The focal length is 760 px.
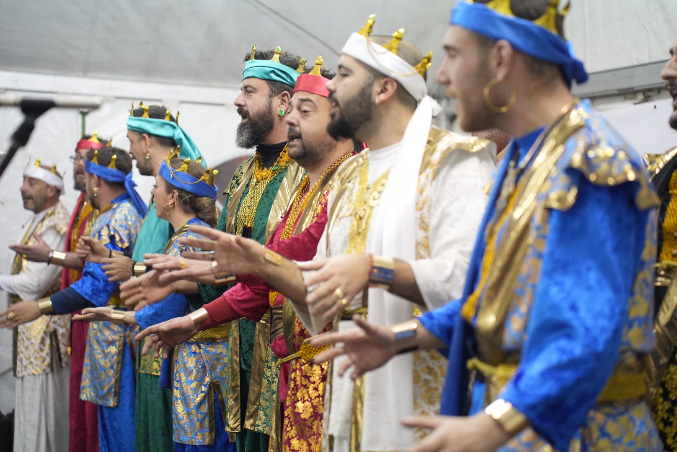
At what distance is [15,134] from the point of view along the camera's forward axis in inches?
121

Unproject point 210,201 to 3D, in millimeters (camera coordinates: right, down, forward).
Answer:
(-751, -144, 4477)

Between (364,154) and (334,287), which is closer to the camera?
(334,287)

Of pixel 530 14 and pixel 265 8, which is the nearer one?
pixel 530 14

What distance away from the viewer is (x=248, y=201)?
160 inches

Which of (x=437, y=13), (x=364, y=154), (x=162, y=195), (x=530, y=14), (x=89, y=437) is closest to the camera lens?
(x=530, y=14)

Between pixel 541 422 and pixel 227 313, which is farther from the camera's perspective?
pixel 227 313

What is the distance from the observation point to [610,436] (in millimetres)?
1532

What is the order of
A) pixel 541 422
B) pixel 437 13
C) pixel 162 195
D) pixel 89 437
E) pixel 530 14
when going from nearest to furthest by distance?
pixel 541 422, pixel 530 14, pixel 162 195, pixel 89 437, pixel 437 13

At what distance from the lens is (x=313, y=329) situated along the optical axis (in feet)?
8.06

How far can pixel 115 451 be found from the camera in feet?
16.2

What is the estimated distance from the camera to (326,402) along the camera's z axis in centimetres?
242

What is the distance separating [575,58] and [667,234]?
104cm

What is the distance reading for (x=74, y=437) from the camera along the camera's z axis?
5.61 m

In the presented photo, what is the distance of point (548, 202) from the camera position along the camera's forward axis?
1.40 metres

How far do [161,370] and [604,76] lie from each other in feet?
10.5

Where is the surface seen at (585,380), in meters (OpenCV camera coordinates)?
(0.42, 0.27, 1.30)

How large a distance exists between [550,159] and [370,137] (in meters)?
1.06

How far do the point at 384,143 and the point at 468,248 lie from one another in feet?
1.85

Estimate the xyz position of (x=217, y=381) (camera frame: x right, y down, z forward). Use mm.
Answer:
(-645, 832, 4055)

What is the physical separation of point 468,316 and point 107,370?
385cm

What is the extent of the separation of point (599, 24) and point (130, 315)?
135 inches

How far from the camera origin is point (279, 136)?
412 centimetres
